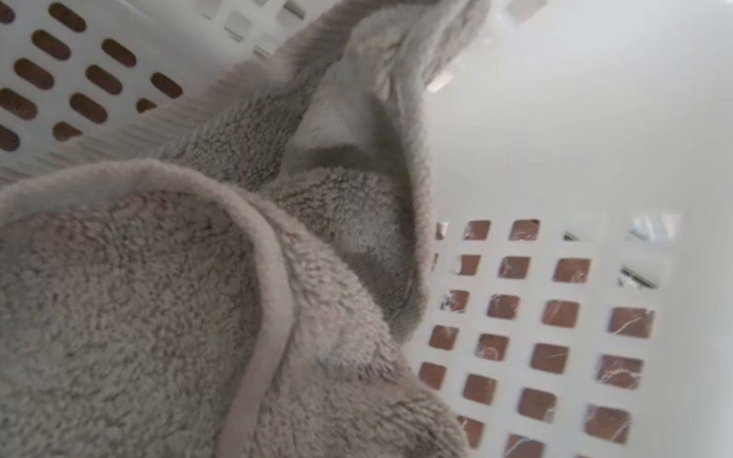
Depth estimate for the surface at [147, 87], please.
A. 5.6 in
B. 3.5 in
A
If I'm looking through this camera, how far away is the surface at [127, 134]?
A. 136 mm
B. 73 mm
A
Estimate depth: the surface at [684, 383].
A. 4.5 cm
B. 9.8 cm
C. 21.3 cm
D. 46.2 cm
B
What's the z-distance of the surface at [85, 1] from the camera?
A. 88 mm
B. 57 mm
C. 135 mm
C
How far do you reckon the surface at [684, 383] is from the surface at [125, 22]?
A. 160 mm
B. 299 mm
A
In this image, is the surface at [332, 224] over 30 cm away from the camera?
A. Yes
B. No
B
